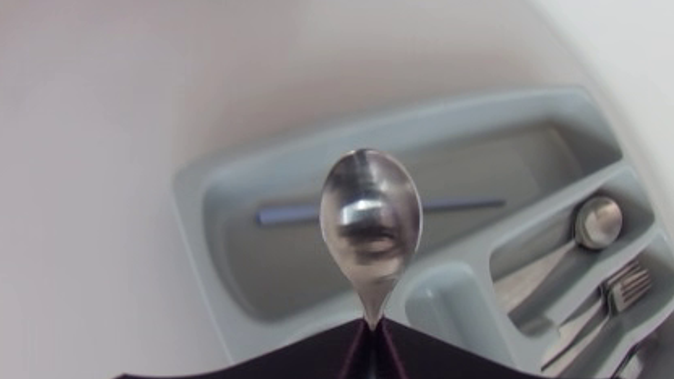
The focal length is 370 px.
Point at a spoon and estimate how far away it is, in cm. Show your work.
Position in the image: (368, 198)
Edges: (333, 255), (421, 209)
Size in pixels = sqrt((421 - 333)^2 + (255 - 209)^2) = 99 px
Real size ≈ 2.6 cm
Distance from the camera = focal length * real size / size in pixels = 370 * 2.6 / 99 = 9.7 cm
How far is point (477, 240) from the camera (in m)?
0.18
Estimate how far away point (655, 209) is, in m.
0.27
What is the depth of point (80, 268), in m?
0.14
